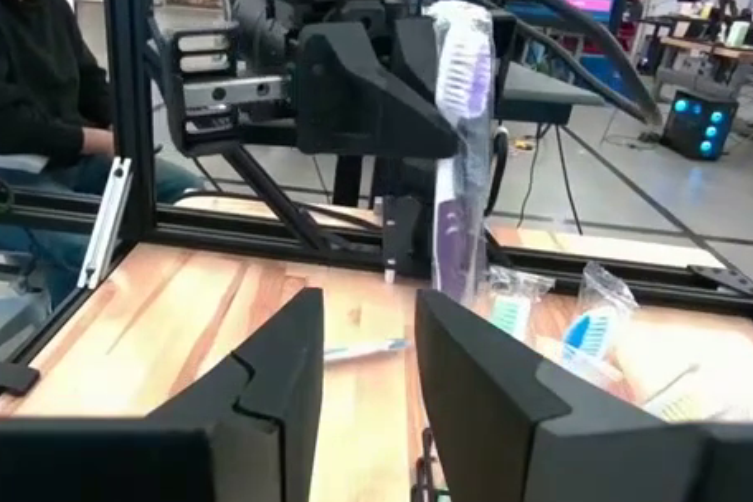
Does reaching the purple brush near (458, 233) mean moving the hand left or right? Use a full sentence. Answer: To bring the tool in line with the purple brush near (458, 233), nudge it right.
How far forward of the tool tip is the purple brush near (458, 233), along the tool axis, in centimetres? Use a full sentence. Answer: The along-axis distance from the fingertips to the purple brush near (458, 233) works out to 9.1 centimetres.
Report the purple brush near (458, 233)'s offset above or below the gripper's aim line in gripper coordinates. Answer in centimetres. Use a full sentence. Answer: In gripper coordinates, the vertical correction needed to align with the purple brush near (458, 233) is 2.1 centimetres down.
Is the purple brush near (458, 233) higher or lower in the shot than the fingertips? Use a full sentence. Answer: In the shot, the purple brush near (458, 233) appears higher than the fingertips.
